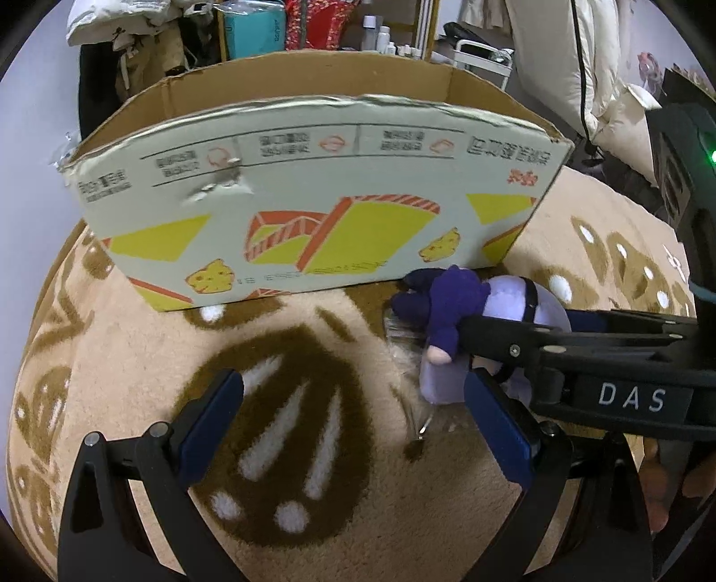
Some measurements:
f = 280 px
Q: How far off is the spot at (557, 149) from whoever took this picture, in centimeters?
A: Roughly 9.9 centimeters.
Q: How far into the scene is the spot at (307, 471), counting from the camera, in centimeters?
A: Roughly 11.4 centimeters.
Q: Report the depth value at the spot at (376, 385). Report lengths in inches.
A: Roughly 5.5 inches.
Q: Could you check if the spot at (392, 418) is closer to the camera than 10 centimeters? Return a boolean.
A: False
